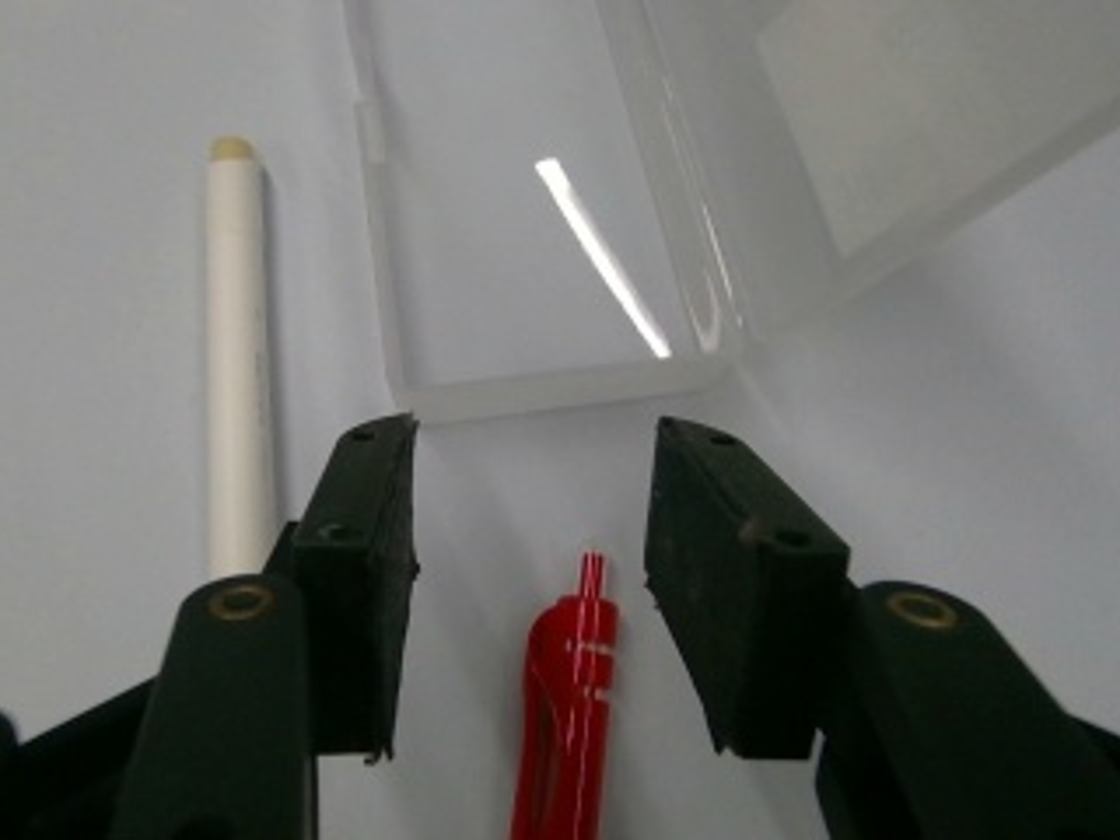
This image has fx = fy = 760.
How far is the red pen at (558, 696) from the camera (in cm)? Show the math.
Real size ≈ 1.5 cm
Edge pixels: (524, 693), (608, 701)
Size in the image = √((608 - 524)² + (701 - 693)²) = 84 px
Depth = focal length · real size / size in the image = 760 · 1.5 / 84 = 13.6 cm
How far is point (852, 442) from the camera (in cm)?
16.2
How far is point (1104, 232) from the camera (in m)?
0.18
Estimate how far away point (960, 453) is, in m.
0.16
